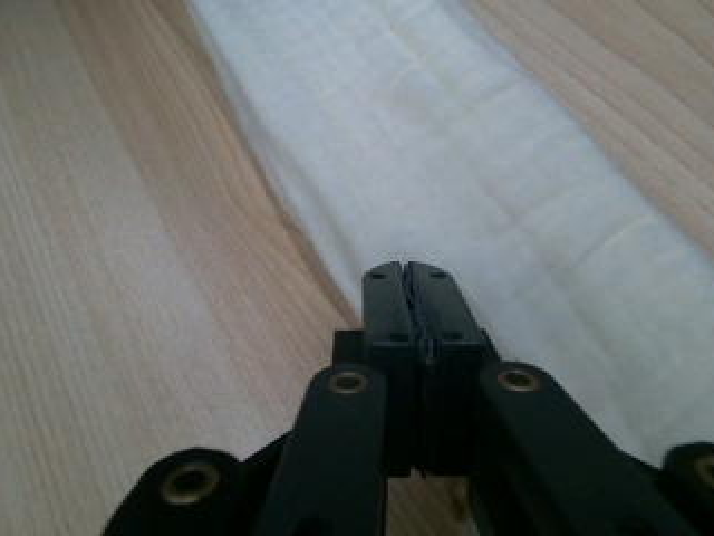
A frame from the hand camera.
(1) What's the z-distance of the cloth at pixel 469,144 from the camera?
Solution: Approximately 0.114 meters
(2) Looking at this photo, what's the depth of the surface at 402,423?
Solution: Approximately 0.075 meters
(3) Estimate the camera's range to the surface at 291,190.
Solution: Approximately 0.133 meters
(4) Tell which is farther away: the surface at 335,309 or the surface at 134,119.
Solution: The surface at 134,119
(5) What's the z-distance of the surface at 335,68 from the camera?
Solution: Approximately 0.138 meters
(6) Compared with the surface at 498,405, is the surface at 378,197 closer to the camera?
Solution: Nope
